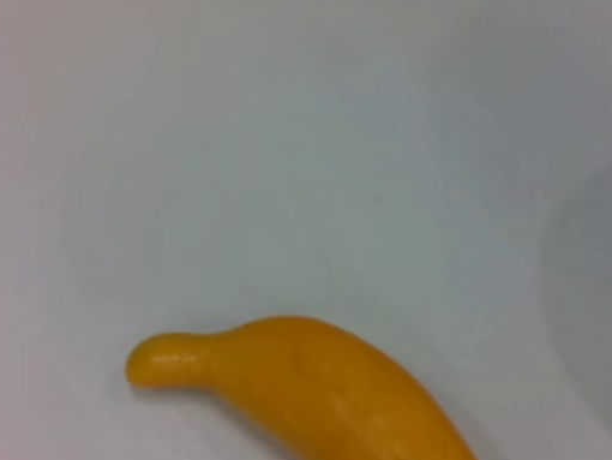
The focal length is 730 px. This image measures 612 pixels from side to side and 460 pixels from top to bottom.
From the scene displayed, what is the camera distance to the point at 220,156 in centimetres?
27.4

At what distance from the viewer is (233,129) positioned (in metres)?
0.282

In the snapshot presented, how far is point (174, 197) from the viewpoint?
26.3 cm

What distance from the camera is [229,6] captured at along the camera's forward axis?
0.319 meters

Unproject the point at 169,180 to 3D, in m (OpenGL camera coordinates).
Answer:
(-0.050, 0.018, -0.267)

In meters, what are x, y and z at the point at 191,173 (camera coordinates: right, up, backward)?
(-0.042, 0.021, -0.269)

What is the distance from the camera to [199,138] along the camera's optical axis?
282mm

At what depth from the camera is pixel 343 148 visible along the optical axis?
28.2cm

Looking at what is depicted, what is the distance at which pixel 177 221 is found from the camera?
0.258 meters

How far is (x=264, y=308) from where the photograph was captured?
0.800 ft

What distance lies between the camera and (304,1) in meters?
0.322

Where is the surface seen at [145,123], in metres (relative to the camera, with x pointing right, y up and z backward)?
(-0.063, 0.042, -0.285)
